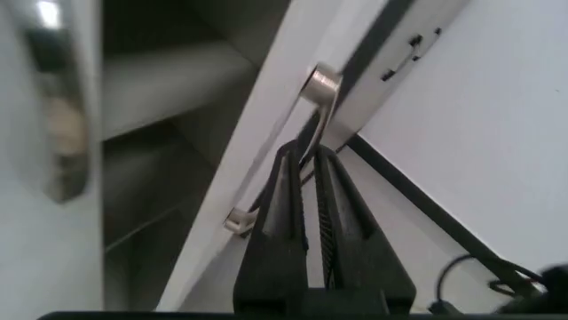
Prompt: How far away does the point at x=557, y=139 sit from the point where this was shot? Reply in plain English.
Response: The photo places the point at x=557, y=139 at a depth of 69.6 cm.

